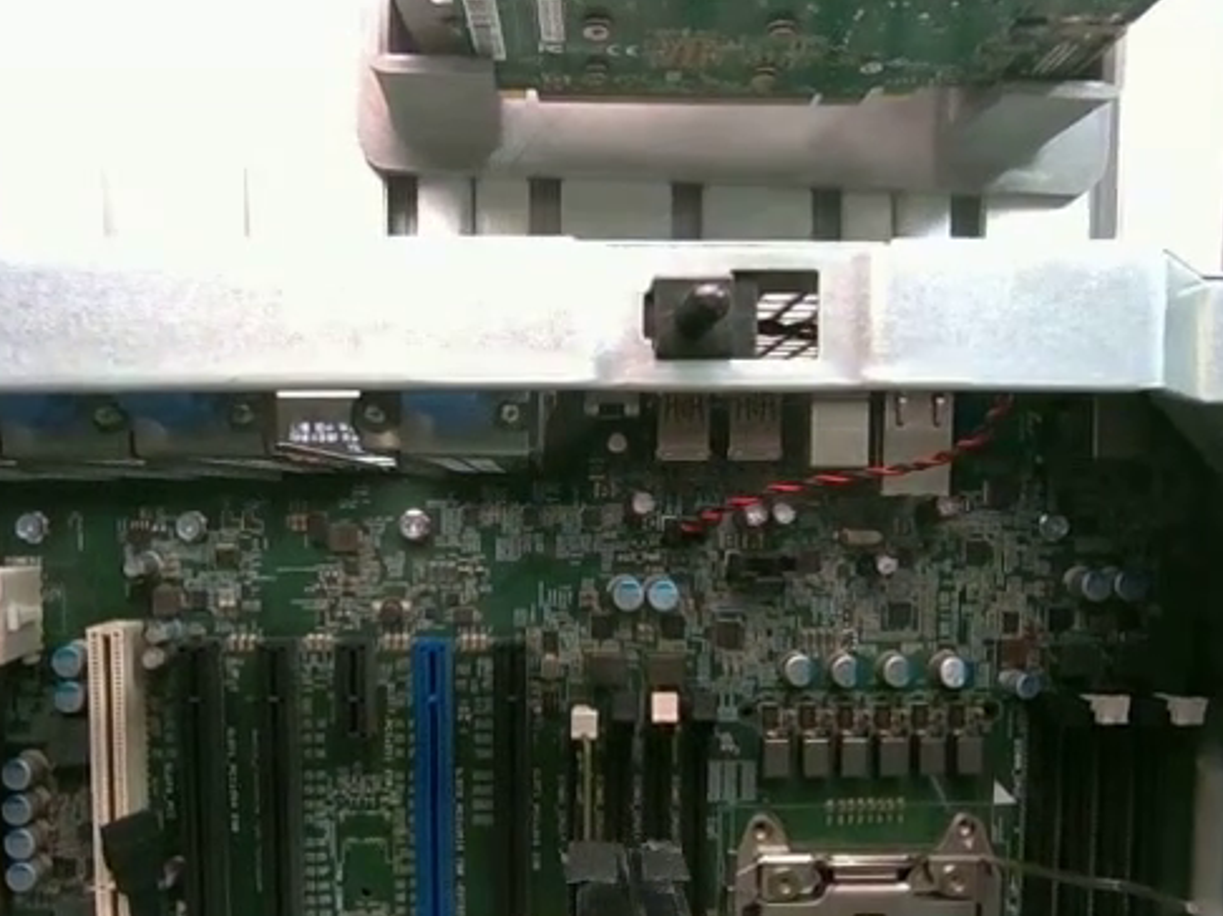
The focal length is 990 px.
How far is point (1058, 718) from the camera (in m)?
0.26
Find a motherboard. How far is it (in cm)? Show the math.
Location: (378, 688)
Edges: (7, 783), (1185, 658)
Apparent span = sqrt((1185 - 7)**2 + (783 - 658)**2) = 1185 px
Actual span ~ 31.8 cm
Distance from the camera = focal length * actual span / apparent span = 990 * 31.8 / 1185 = 26.6 cm
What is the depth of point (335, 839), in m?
0.27
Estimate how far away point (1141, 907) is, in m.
0.27
